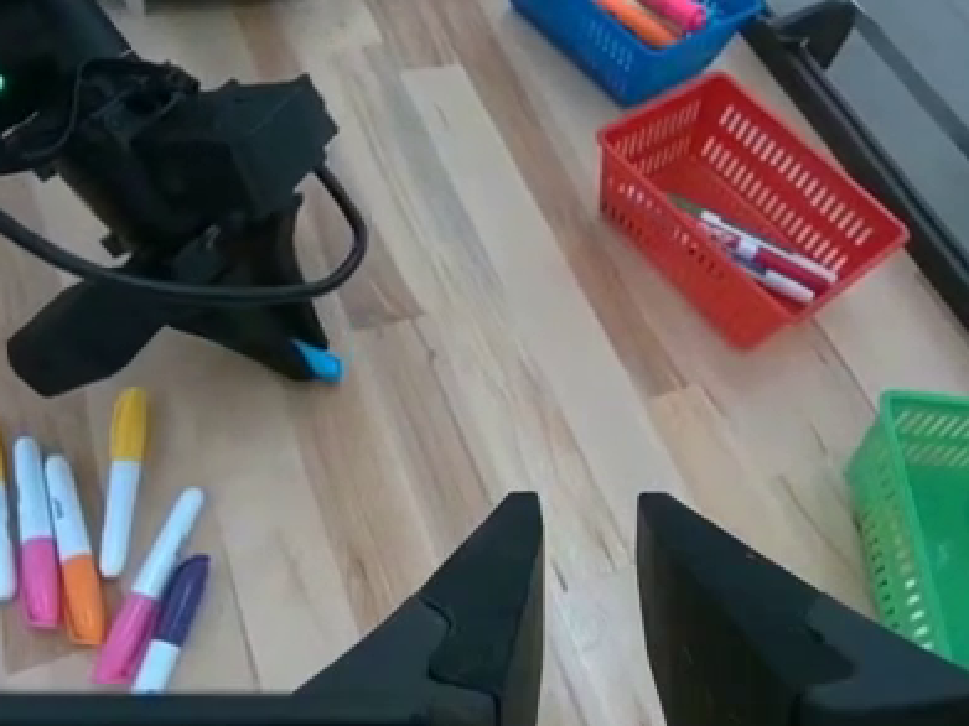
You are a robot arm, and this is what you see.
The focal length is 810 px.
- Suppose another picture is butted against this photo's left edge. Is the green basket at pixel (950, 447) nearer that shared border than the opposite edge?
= no
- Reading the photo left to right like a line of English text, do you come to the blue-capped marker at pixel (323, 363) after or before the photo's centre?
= before
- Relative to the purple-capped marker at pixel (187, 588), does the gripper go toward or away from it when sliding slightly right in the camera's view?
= away from
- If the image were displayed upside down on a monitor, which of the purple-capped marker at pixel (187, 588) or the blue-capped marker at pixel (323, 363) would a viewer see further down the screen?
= the blue-capped marker
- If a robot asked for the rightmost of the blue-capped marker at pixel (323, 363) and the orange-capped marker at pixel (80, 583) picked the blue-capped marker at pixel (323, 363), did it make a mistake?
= no
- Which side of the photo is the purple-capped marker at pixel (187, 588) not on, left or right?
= right
